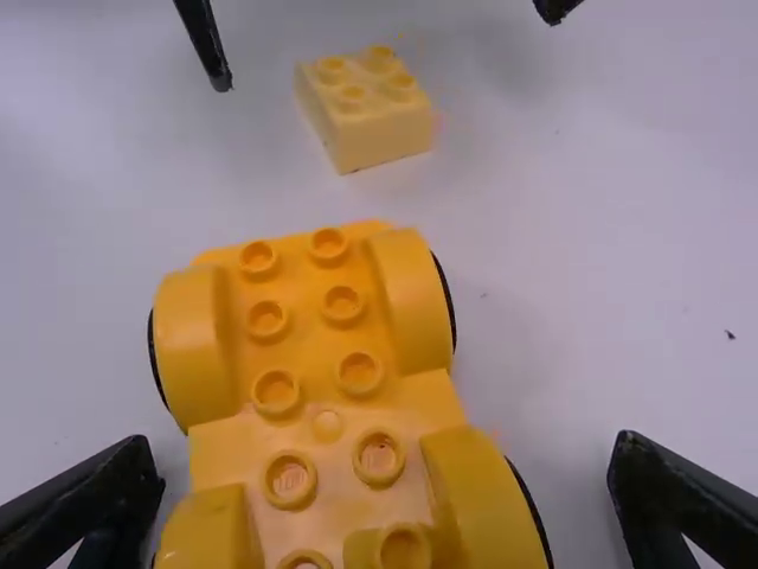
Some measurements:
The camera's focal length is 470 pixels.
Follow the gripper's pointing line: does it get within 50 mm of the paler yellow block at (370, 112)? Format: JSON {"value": false}
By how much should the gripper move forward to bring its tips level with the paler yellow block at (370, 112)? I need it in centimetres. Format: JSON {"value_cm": 7.9}
